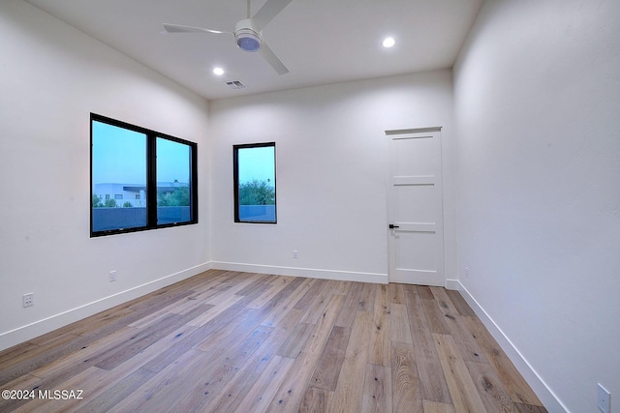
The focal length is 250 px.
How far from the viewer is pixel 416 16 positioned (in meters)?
2.52

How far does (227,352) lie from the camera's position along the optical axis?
2082mm

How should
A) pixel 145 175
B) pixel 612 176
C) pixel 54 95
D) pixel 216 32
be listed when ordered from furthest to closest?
pixel 145 175 > pixel 54 95 > pixel 216 32 > pixel 612 176

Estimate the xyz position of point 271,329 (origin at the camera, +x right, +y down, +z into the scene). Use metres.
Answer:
(-0.38, 1.21, 2.45)

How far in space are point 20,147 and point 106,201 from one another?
0.90 meters

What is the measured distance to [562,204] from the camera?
4.42ft

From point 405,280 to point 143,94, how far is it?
15.0 feet

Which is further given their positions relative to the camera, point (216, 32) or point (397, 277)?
point (397, 277)

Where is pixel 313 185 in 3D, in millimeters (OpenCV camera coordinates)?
(55, -347, 4066)

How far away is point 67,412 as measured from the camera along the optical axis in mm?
1493

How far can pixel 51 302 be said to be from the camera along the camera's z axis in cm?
245

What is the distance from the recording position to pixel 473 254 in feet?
9.25

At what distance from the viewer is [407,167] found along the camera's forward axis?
3744 millimetres

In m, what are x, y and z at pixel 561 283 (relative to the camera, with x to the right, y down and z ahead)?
(1.36, 0.42, 1.35)

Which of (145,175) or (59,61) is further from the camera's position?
(145,175)

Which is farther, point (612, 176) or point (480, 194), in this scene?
point (480, 194)

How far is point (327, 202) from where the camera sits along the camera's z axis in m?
4.00

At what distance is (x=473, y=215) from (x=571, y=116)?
5.52 feet

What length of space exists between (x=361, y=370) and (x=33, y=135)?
354 cm

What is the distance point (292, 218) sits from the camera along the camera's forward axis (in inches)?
165

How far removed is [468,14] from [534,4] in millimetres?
1175

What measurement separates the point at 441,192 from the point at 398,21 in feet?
7.30

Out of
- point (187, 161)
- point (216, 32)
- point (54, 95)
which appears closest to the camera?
point (216, 32)
